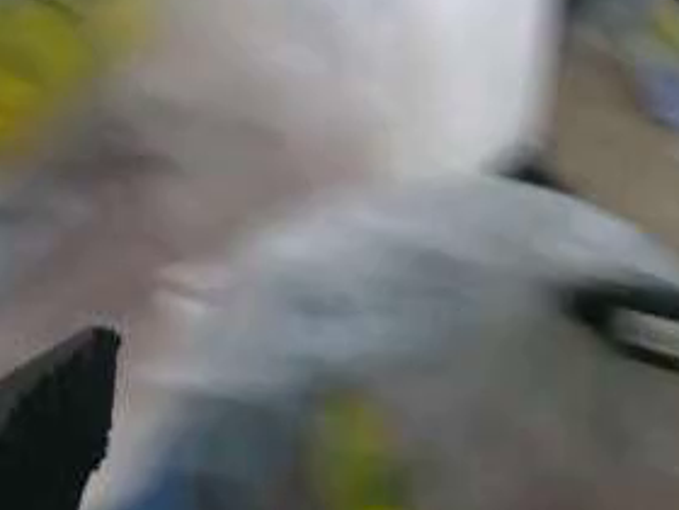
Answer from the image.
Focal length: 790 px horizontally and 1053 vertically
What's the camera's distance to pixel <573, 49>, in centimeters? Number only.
105.7
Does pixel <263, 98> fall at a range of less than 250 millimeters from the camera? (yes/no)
no
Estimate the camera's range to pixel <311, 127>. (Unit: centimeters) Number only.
41.3
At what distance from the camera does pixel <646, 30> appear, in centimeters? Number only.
101.6
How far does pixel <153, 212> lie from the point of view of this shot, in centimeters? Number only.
46.9
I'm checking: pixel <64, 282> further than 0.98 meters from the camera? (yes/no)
no
